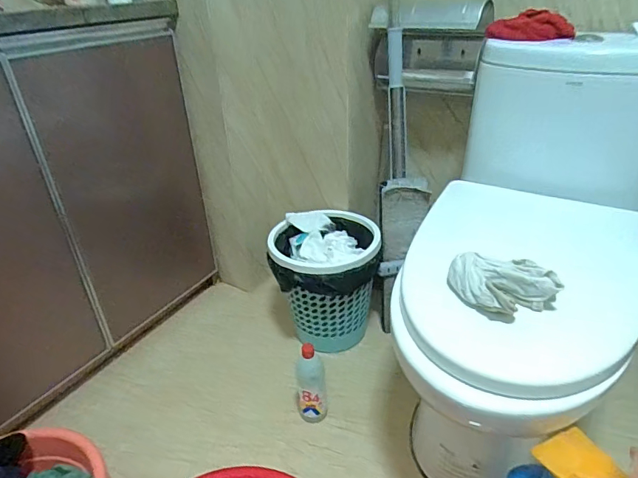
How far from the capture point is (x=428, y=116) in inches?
44.13

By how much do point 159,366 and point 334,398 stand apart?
441mm

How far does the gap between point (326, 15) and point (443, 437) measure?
879mm

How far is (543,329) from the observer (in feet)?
2.139

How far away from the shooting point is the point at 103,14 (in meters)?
0.888

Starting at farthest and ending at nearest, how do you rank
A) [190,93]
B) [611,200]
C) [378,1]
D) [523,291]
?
1. [190,93]
2. [378,1]
3. [611,200]
4. [523,291]

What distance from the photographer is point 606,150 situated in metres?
0.791

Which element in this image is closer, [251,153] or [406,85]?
[406,85]

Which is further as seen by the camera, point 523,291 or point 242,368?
point 242,368

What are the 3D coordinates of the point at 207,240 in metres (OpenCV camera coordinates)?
(-0.328, 0.003, 1.282)

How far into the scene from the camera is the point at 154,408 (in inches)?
38.71

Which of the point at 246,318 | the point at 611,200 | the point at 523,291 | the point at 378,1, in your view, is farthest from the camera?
the point at 246,318

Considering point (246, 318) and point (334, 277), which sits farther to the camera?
point (246, 318)

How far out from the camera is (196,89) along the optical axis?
3.455 ft

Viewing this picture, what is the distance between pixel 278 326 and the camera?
1156 mm

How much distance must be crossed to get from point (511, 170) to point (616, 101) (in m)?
0.210

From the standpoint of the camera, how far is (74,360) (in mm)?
1084

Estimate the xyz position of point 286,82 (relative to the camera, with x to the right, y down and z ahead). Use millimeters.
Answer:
(-77, -377, 1054)

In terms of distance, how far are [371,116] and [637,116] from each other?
0.529 m

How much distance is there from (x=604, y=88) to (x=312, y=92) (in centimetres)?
58.7

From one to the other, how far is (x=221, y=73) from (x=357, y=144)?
359 millimetres

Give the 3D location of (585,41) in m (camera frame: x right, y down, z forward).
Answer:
(0.467, -0.347, 0.771)

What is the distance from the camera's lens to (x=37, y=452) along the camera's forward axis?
79.2cm
